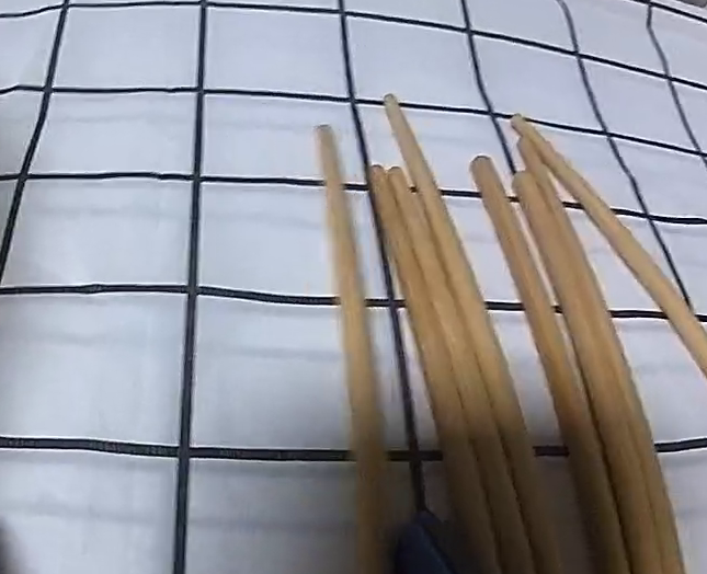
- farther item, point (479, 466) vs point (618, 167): Point (618, 167).
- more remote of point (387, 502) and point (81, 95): Point (81, 95).
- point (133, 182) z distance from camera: 169 mm.
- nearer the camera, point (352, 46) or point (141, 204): Point (141, 204).
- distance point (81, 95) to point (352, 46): 90 mm.
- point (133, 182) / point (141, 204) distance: 9 mm.
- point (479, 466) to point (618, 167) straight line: 130 mm.
